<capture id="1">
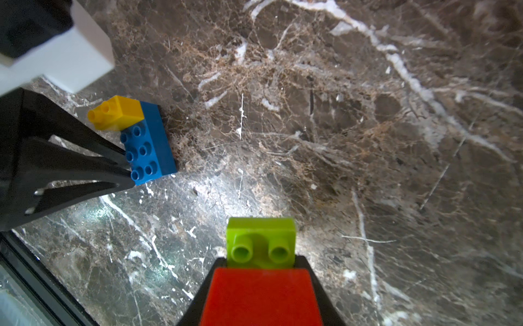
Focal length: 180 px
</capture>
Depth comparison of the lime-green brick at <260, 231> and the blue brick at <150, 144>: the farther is the blue brick.
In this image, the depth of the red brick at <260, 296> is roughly 6 cm.
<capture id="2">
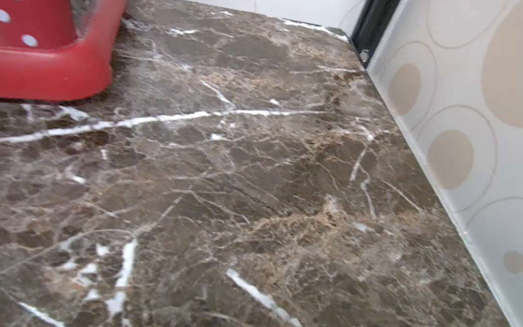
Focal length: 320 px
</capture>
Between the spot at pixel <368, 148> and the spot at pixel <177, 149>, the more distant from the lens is the spot at pixel <368, 148>.
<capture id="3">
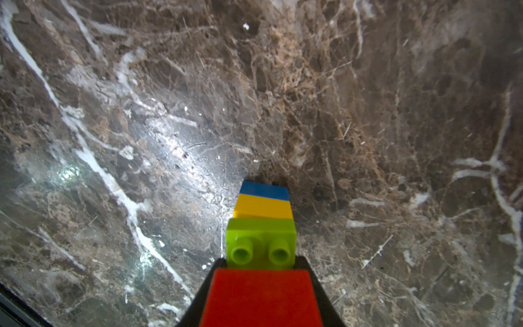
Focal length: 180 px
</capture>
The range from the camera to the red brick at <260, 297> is 6 cm.
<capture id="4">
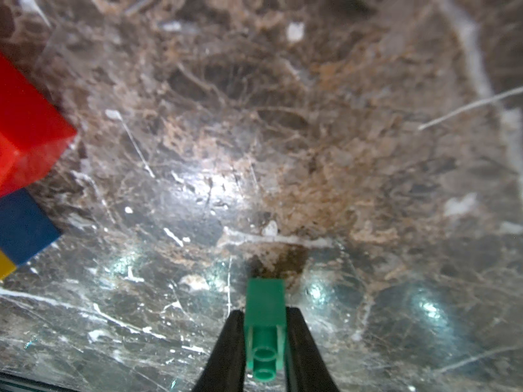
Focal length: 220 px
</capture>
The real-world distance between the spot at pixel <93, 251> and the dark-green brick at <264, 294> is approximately 9 cm.
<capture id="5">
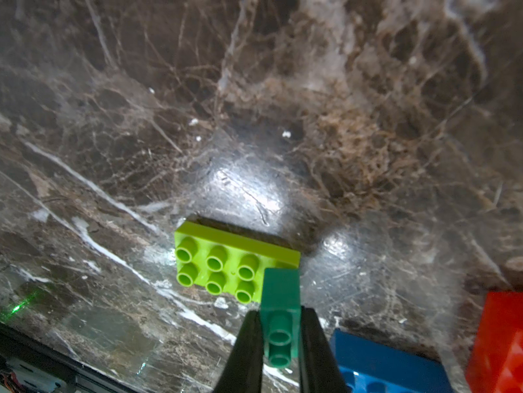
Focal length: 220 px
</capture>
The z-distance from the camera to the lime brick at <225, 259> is 11 cm.
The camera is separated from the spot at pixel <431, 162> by 8 cm.
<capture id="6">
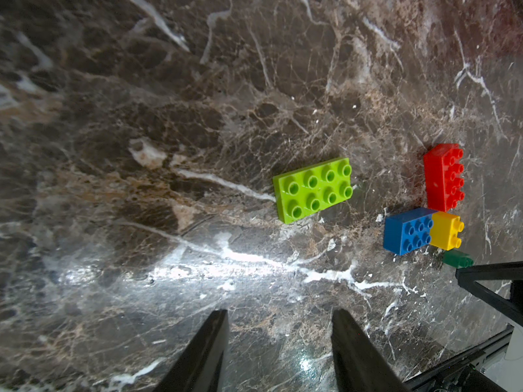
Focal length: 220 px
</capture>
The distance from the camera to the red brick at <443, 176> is 21 cm.
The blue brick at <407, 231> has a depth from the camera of 20 cm.
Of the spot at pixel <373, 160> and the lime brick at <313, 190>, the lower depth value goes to the lime brick at <313, 190>.
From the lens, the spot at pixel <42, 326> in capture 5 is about 23 cm away.
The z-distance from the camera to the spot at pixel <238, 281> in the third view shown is 6 cm.
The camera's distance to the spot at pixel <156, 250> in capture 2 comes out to 18 cm.
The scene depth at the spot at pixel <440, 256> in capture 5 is 9 cm.
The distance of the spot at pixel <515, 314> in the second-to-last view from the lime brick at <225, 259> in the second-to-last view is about 13 cm.
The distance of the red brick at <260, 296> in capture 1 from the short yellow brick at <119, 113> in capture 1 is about 16 cm.
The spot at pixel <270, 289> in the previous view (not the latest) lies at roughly 9 cm from the camera.
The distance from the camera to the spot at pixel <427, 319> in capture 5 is 11 cm.
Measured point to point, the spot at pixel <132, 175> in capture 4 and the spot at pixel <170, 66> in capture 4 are 4 cm apart.
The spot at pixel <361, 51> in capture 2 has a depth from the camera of 47 cm.
